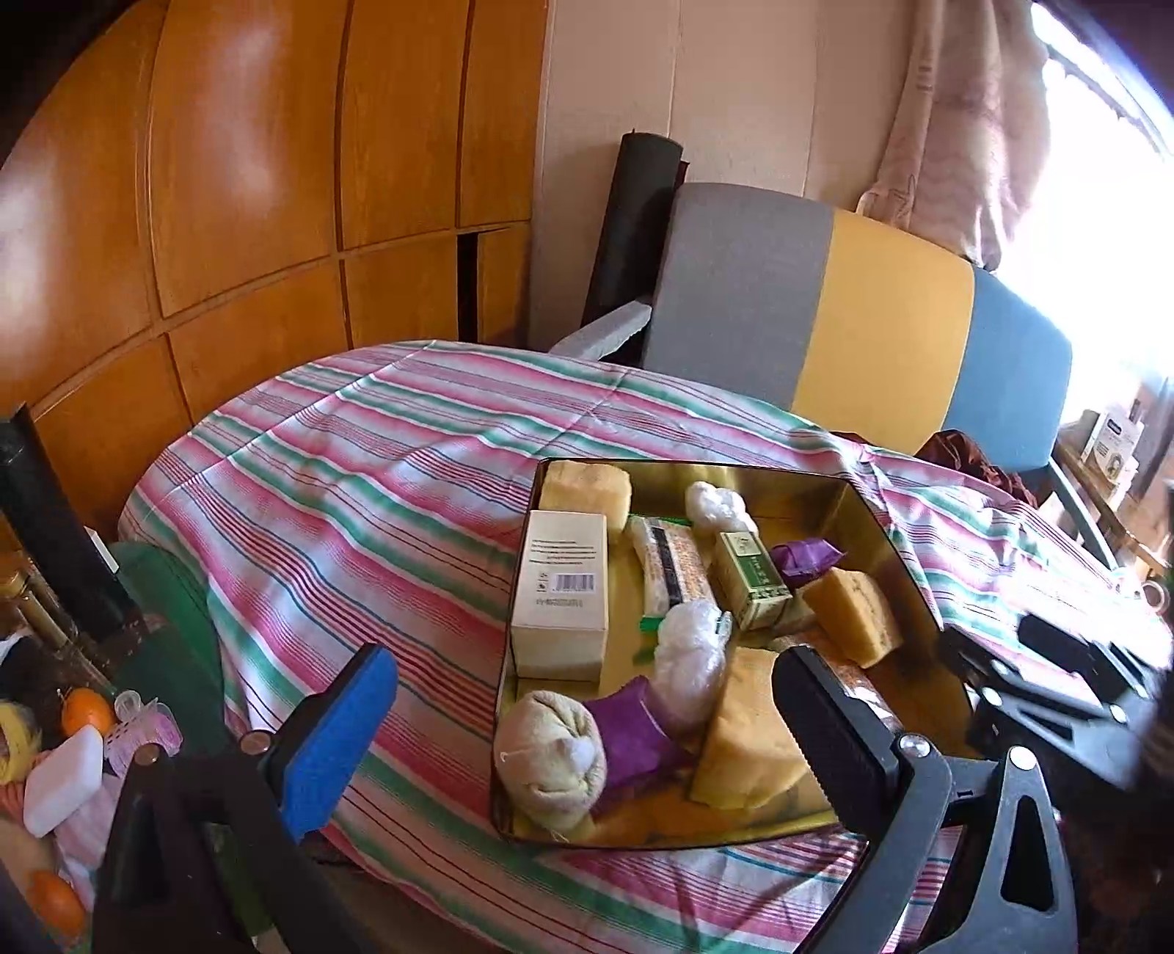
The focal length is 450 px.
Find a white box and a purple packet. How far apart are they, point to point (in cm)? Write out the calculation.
White box: pixel (560, 597), depth ≈ 24.1 cm
Purple packet: pixel (800, 561), depth ≈ 29.2 cm
Gap across the image ≈ 16.7 cm
Depth gap = 29.2 − 24.1 = 5.1 cm
Straight-line distance = √(gap across the image² + depth gap²) = √(16.7² + 5.1²) = 17.5 cm
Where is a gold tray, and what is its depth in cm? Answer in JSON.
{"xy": [792, 505], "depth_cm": 37.5}
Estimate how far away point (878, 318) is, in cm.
77.6
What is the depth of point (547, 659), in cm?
24.1
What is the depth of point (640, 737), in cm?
19.7
